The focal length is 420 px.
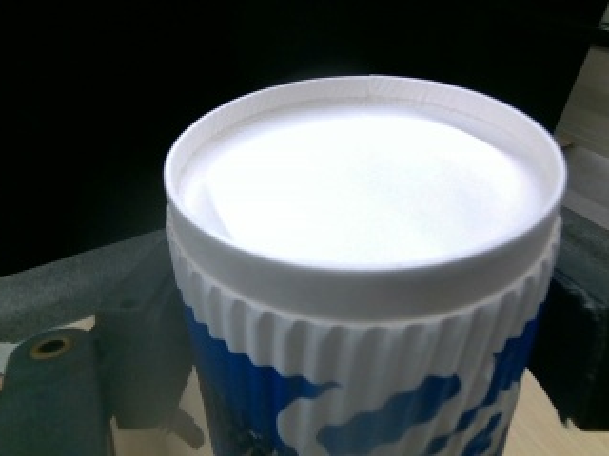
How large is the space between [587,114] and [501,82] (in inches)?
22.13

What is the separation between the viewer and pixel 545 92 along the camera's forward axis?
1.23 metres

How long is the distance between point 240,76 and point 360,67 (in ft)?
1.05

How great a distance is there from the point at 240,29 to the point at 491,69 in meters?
0.71

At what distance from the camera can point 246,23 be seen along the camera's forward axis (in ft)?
3.24

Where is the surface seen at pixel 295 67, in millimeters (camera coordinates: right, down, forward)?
(-22, -420, 1077)

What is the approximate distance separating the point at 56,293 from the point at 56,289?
0.02 meters

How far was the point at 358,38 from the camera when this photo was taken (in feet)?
3.46

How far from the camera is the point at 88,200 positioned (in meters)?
1.15

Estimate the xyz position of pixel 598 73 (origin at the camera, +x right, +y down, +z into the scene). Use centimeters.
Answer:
(103.6, -54.8, 142.4)

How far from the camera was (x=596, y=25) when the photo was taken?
3.500ft

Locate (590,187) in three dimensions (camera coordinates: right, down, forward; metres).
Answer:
(1.240, -0.178, 1.753)

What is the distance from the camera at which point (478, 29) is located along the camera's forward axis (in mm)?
1087

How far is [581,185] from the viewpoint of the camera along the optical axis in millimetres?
1768

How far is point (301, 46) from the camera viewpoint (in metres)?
1.04

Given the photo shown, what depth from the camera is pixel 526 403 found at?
1.332 ft
